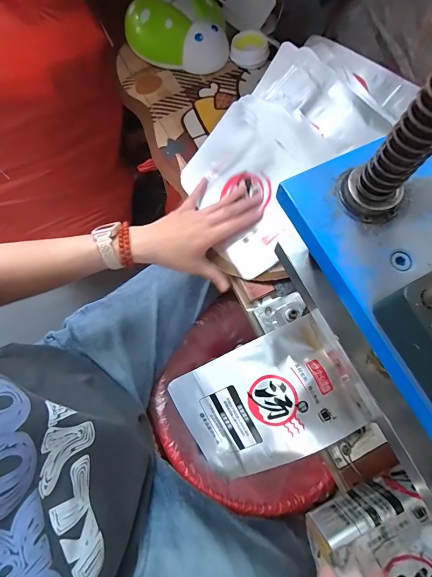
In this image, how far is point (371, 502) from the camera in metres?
0.288

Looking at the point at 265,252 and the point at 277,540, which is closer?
the point at 265,252

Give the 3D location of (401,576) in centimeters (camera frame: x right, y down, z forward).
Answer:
(17.6, 27.4, 29.4)

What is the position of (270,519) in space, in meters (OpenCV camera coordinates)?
(0.083, 0.350, 0.469)

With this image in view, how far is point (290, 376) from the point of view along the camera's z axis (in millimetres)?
310

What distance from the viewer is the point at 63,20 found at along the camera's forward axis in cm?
50.8

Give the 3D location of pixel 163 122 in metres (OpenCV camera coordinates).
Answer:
(-0.080, -0.251, 0.470)

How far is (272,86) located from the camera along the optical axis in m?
0.411

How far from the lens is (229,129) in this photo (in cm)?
40.7

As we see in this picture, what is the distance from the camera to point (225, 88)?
48.8 centimetres

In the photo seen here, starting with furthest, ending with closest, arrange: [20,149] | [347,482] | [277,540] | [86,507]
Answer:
[20,149] → [277,540] → [347,482] → [86,507]

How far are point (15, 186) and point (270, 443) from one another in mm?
836

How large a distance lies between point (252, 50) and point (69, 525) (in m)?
0.636

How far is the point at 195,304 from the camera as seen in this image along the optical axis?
51.0cm

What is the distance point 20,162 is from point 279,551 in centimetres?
89.4

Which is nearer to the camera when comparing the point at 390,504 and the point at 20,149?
the point at 390,504

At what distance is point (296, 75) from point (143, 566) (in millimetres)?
657

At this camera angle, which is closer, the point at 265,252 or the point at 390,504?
the point at 390,504

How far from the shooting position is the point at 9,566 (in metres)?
0.196

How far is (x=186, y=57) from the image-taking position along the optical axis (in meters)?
0.481

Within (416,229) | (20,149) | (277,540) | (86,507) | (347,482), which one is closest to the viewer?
(416,229)

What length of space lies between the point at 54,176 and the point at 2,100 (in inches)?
8.90

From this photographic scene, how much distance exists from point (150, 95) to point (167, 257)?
0.295 meters
